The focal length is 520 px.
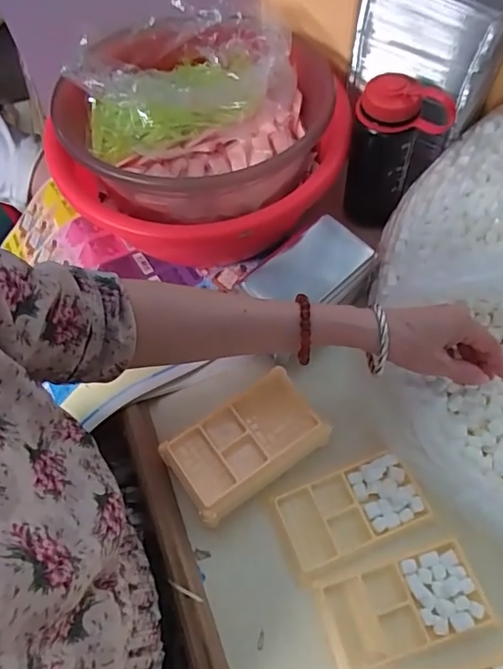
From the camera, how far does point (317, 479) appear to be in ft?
1.596

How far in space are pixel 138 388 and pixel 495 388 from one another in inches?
13.63

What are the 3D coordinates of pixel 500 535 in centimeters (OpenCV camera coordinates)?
(20.6, 16.7, 42.9)

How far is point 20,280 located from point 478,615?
43.3cm

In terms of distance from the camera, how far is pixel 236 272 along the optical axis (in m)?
0.622

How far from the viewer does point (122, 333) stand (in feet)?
1.300

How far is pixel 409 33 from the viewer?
20.75 inches

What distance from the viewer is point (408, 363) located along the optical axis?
0.433 metres

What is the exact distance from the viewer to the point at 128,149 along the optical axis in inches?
22.40

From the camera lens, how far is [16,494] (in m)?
0.269

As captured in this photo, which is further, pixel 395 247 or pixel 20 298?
pixel 395 247

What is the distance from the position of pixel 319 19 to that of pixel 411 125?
0.702 ft

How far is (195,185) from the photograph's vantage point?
1.589 ft

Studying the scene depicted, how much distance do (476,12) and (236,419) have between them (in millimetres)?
432

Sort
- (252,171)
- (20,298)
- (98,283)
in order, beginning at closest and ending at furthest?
(20,298) < (98,283) < (252,171)

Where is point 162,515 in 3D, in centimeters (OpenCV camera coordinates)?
(-8.2, 16.5, 47.3)

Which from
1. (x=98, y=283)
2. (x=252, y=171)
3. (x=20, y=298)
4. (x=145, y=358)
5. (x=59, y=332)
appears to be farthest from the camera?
(x=252, y=171)

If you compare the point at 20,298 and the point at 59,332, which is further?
the point at 59,332

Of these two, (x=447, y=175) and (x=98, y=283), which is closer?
(x=98, y=283)

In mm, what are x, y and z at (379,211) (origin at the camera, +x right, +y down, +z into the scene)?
(149, -143, 610)

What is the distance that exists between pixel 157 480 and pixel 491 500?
29.7 cm

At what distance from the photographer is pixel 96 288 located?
39.0cm

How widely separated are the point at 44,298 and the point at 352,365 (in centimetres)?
32.9
